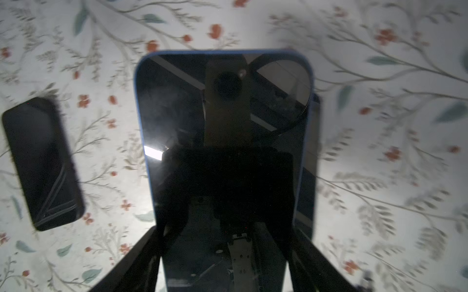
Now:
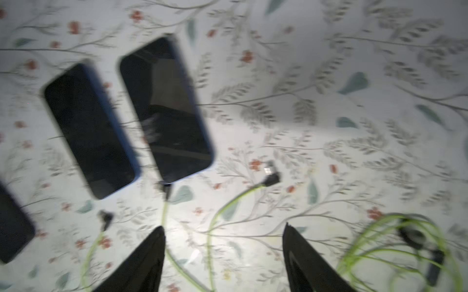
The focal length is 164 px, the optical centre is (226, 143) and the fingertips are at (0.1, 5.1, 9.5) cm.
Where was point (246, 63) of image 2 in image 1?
[389, 160]
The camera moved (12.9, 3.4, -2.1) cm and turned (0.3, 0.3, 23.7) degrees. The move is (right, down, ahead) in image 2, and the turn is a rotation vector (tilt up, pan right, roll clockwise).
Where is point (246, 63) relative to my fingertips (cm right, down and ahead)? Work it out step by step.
Same point in image 1: (389, 160)
Lens distortion: small
Corrected for the turn = (389, 160) rotated by (-0.3, -0.3, -23.7) degrees = (381, 94)
Parallax in x = 381 - 246 = 135 px
Pixels from centre = 381 - 226 = 155 px
Depth = (focal length * move right - pixels from centre * move ahead) / parallax = (164 * 12.9 - 155 * (-2.1)) / 135 = (2115.6 - (-325.5)) / 135 = 2441.1 / 135 = 18.1 cm
Right of the camera ≈ 2.2 cm
Down from the camera ≈ -8.2 cm
From the fingertips = (right, down, depth) - fingertips = (2.2, -8.2, 18.1) - (0.1, 5.1, 9.5) = (2.1, -13.3, 8.6) cm
Is that point where the fingertips would close? no
